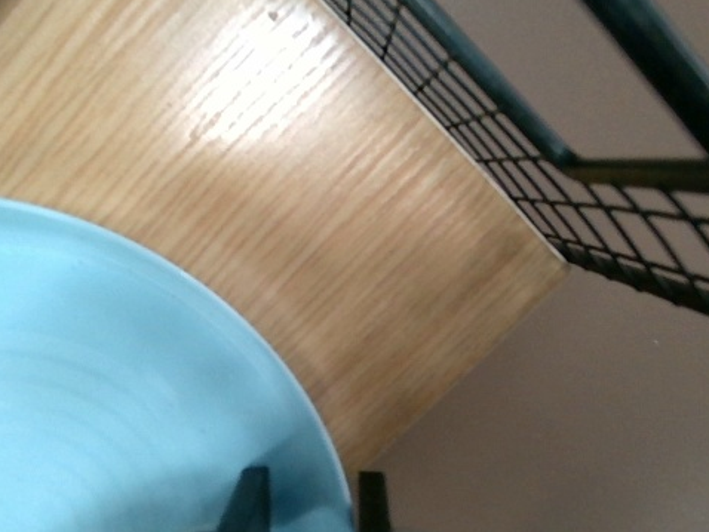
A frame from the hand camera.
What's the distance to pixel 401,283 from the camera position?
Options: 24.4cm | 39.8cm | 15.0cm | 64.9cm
15.0cm
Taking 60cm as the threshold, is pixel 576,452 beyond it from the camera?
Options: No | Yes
No
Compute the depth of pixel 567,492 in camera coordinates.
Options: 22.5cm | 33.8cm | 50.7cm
33.8cm
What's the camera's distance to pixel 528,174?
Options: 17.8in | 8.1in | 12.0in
12.0in
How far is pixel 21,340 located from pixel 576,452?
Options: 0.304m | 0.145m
0.304m
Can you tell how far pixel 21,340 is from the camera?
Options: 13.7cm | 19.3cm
13.7cm
